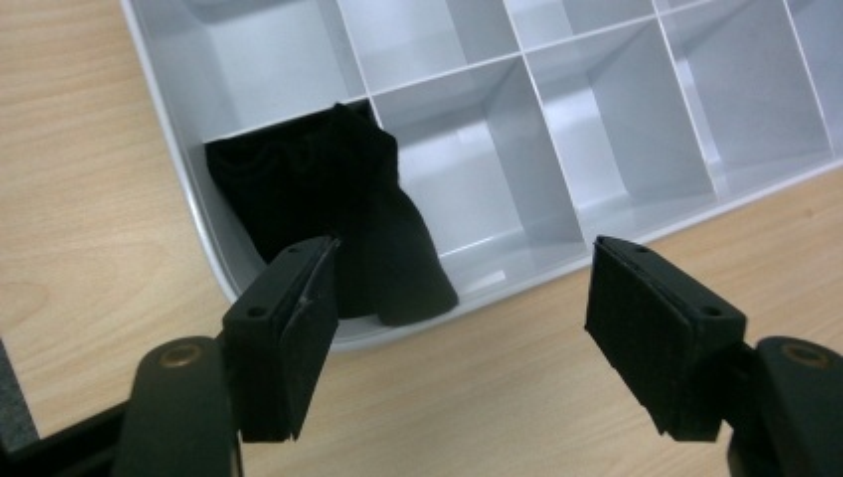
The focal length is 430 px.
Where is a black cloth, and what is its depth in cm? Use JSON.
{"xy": [329, 213], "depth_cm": 14.8}
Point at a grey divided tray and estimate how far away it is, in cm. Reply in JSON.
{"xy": [478, 68], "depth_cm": 16.2}
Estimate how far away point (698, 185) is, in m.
0.18
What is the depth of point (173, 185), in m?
0.19
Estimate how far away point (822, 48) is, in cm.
22.5
